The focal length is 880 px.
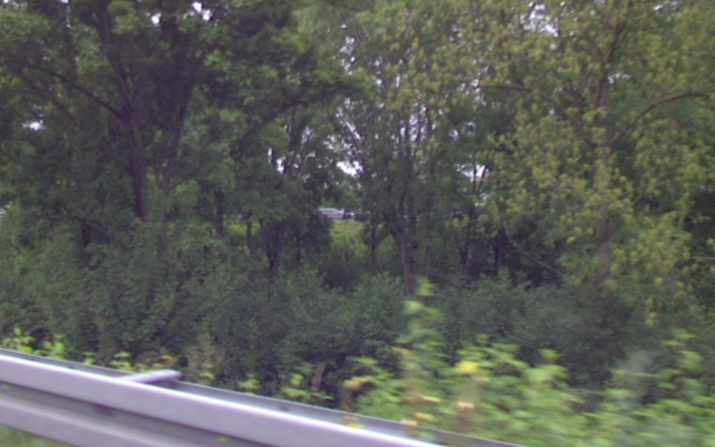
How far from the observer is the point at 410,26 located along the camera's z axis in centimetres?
2034

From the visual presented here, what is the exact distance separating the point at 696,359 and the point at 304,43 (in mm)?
14933

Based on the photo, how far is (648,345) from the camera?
66.5 feet

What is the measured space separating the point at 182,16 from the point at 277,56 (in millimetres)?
1261

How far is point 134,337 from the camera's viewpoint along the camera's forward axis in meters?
32.6

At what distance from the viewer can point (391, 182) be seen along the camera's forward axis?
38993 millimetres

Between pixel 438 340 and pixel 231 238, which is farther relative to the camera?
pixel 438 340

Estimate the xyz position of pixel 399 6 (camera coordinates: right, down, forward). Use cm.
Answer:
(92, -486, 2048)

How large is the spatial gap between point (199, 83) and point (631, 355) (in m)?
12.2

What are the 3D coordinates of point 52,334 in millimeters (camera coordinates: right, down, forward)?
(-14913, 5318, 41730)

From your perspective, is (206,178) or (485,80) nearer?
(206,178)

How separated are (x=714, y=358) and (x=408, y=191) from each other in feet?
65.2

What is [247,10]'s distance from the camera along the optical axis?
9433 mm

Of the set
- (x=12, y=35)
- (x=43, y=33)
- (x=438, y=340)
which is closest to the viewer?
(x=43, y=33)

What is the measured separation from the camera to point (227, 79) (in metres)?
11.7

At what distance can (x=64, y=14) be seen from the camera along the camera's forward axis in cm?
1071

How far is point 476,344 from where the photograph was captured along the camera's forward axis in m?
24.8

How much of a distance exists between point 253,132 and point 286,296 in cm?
2184

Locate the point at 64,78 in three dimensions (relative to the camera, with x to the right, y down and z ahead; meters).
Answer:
(-4.28, -2.06, 12.34)

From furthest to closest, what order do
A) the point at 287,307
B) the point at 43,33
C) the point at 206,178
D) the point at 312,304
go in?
the point at 287,307, the point at 312,304, the point at 206,178, the point at 43,33

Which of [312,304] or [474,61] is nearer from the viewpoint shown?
[474,61]

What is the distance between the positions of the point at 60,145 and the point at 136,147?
1081 mm

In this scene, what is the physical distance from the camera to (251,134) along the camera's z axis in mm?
12686
